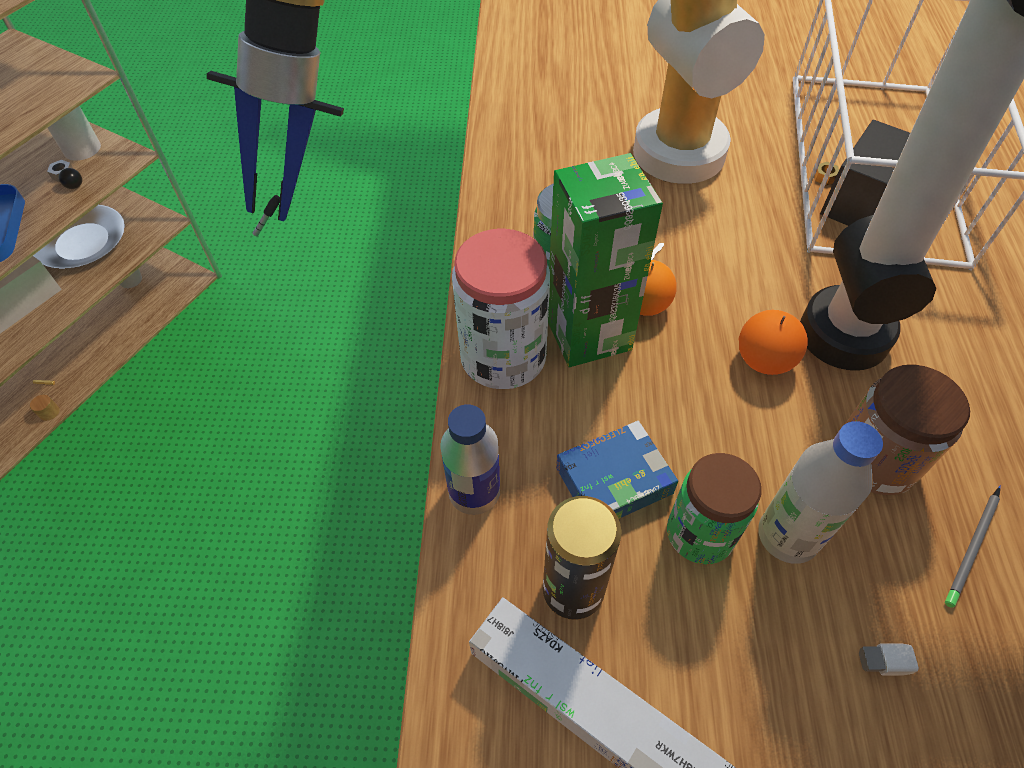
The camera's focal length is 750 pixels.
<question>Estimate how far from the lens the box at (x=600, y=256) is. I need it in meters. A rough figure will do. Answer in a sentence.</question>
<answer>The distance from the camera to the box at (x=600, y=256) is 0.65 m.</answer>
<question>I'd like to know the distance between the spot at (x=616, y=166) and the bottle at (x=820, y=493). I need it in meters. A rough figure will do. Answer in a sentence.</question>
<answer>The estimated distance from the bottle at (x=820, y=493) to the spot at (x=616, y=166) is 0.32 m.</answer>
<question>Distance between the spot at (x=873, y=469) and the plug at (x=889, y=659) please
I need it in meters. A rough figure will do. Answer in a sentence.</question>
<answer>The Euclidean distance from the spot at (x=873, y=469) to the plug at (x=889, y=659) measures 0.16 m.</answer>
